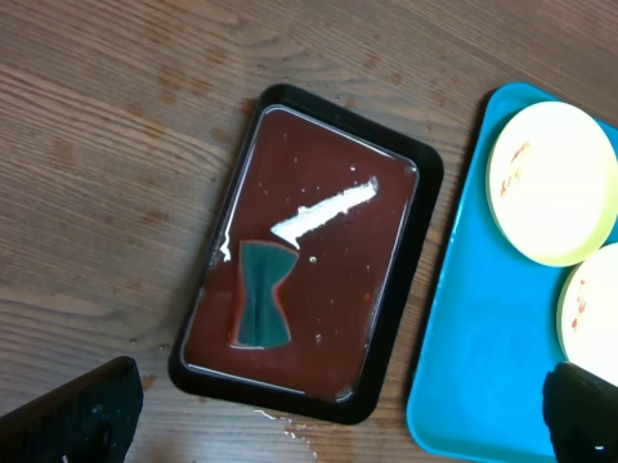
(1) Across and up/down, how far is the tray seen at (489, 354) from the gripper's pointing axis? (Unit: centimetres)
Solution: right by 16.3 and down by 25.6
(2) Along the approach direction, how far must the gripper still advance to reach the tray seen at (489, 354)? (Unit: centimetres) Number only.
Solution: 28.9
